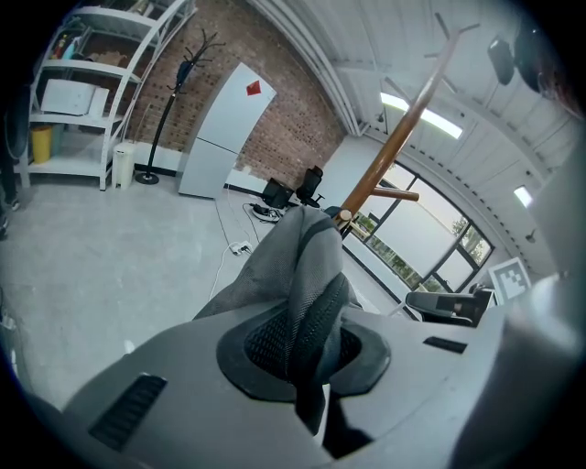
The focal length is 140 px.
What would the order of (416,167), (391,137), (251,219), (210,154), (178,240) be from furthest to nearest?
1. (416,167)
2. (251,219)
3. (210,154)
4. (178,240)
5. (391,137)

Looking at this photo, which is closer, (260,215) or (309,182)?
(260,215)

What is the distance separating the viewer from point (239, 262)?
1.095 meters

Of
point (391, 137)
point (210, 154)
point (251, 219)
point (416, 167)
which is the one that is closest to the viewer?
point (391, 137)

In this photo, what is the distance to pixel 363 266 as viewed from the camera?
2.943 metres

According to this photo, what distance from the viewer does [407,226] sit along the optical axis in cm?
262.4

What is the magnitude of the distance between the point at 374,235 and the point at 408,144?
2252mm

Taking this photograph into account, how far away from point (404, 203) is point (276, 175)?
2904 millimetres

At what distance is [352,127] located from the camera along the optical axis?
8.398 feet

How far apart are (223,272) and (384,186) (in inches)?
139.57

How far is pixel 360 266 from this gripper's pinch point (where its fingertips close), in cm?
324.7

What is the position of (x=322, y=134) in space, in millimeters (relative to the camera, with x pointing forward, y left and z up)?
(2589, -581, 2183)

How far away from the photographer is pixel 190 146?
3.421 ft

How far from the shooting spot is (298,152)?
257.1 cm

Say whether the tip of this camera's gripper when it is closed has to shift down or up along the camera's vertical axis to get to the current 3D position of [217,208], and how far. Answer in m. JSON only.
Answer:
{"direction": "up", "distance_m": 0.367}

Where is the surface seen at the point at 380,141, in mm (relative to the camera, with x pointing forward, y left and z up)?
(2683, -2055, 2271)

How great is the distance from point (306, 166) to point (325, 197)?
3.108 feet

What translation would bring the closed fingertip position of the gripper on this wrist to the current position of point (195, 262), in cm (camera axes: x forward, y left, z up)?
(72.8, 71.4, -14.3)

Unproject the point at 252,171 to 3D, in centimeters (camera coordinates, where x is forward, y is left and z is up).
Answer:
(223.9, 76.4, 110.2)

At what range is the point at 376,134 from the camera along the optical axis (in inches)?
100.49

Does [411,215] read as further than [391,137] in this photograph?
Yes

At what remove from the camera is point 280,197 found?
2.588 m

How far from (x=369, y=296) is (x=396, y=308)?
0.597 metres

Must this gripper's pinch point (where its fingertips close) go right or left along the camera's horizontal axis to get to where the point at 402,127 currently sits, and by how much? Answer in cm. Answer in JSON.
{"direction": "right", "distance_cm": 18.5}

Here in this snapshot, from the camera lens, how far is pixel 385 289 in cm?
265.1

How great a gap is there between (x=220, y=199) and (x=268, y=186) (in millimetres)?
1094

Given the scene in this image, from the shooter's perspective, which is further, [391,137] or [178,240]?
[178,240]
